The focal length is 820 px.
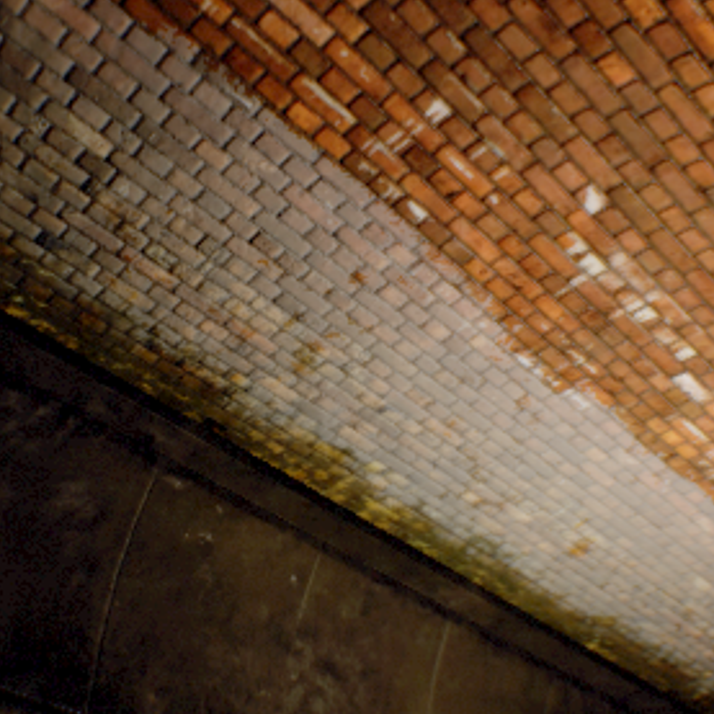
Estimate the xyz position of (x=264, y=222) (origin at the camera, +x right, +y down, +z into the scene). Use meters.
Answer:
(-0.42, -0.58, 3.57)

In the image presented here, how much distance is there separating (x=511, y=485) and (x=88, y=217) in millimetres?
2923

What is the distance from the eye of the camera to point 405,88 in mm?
3162

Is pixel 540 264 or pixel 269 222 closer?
pixel 269 222

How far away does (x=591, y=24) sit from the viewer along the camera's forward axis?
2947 millimetres

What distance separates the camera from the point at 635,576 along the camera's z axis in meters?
5.84

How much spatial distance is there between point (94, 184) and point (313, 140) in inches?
36.7

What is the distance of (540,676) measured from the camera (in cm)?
633

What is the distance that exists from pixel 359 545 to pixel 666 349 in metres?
2.15

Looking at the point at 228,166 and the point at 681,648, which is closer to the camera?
the point at 228,166

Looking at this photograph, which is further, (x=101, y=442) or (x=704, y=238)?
(x=101, y=442)

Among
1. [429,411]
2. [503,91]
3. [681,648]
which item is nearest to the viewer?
[503,91]

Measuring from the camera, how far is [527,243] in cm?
373

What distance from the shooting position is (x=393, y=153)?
3.36m

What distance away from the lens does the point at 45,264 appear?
363 centimetres

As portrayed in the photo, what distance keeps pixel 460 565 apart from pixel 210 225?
317 cm

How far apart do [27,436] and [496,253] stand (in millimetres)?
2396

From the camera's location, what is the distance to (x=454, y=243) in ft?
12.2

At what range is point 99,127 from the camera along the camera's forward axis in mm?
3192

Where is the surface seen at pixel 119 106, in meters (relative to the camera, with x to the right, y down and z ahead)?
(-0.93, -0.96, 3.14)

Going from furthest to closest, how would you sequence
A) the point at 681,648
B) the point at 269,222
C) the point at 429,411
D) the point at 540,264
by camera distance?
the point at 681,648 → the point at 429,411 → the point at 540,264 → the point at 269,222

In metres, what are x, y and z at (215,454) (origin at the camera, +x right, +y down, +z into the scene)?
(-0.80, 0.55, 4.50)

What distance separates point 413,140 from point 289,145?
49cm
